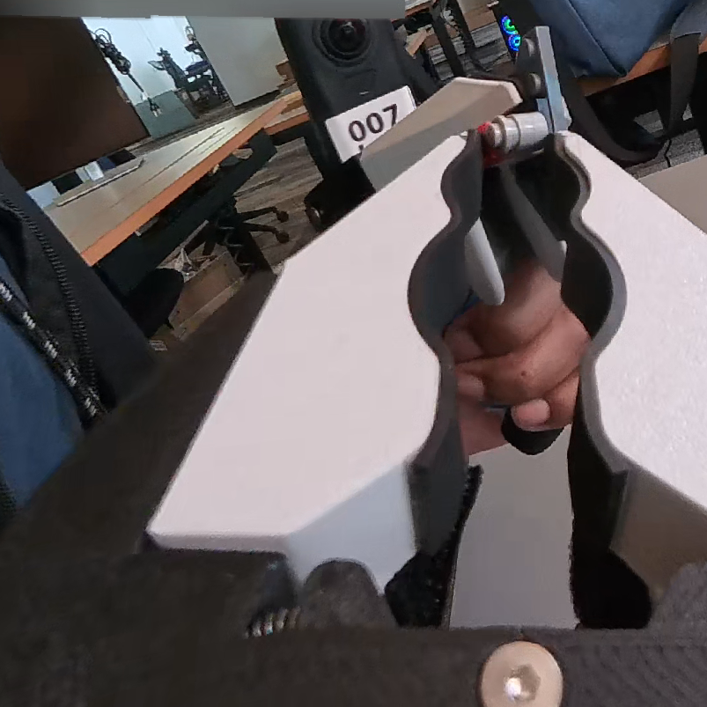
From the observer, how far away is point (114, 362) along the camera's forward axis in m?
0.328

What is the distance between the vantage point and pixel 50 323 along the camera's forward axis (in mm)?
286

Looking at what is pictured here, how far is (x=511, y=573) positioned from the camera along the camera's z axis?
12.88 inches

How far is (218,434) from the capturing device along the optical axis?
81mm

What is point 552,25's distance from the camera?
35.20 inches

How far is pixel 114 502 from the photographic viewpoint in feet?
0.255

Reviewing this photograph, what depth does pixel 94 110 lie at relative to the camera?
7.360ft

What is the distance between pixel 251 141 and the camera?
7.415 ft
